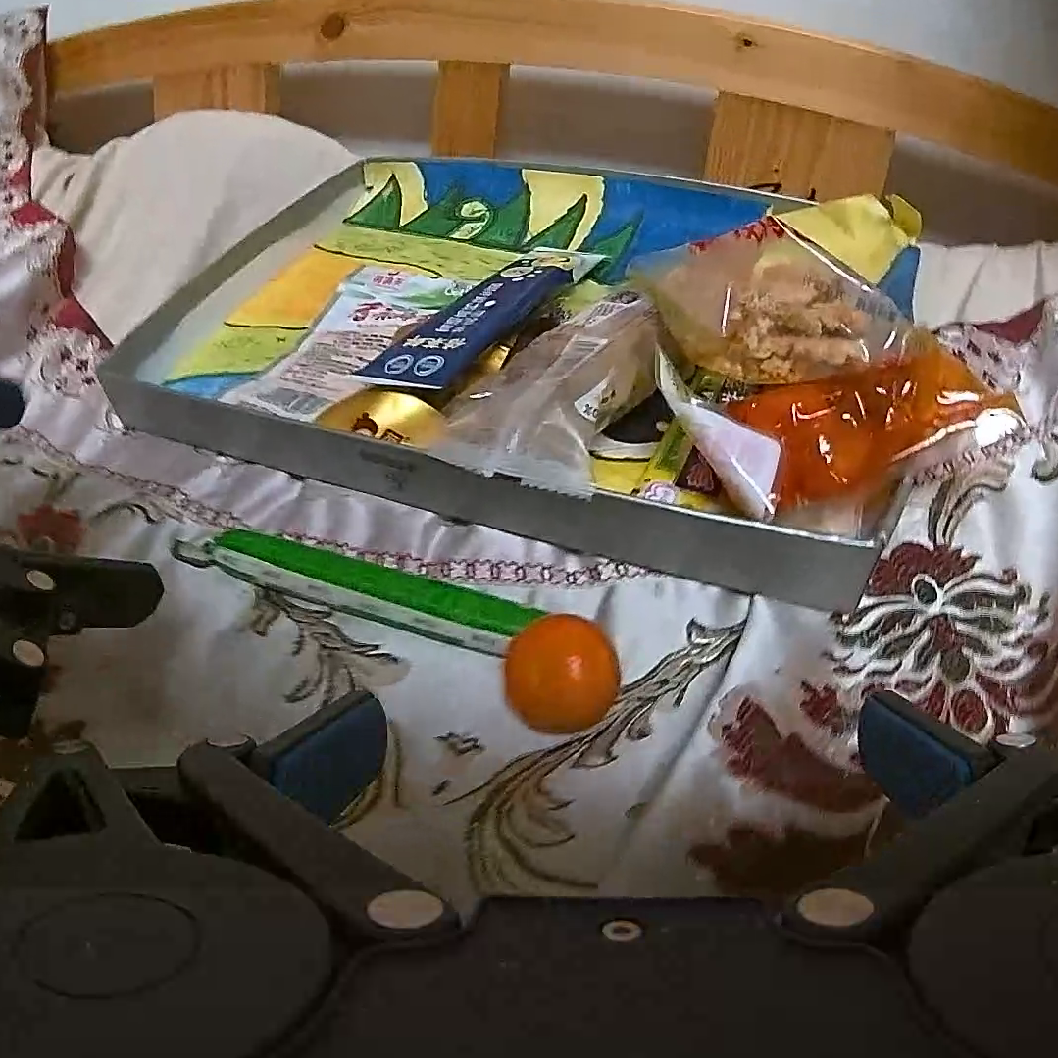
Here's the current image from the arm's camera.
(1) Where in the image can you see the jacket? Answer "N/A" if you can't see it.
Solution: N/A
(2) how wide the orange fruit is? Measure in millimeters. Leave out the unit. Answer "N/A" if you can't see it.
Solution: 33
(3) Point to a cream pillow, then give the depth in millimeters. Answer "N/A" if you can't see it.
Solution: (202, 187), 393 millimetres
(4) Where in the image can you see a grey metal tray? Answer "N/A" if you can't see it.
Solution: (517, 508)
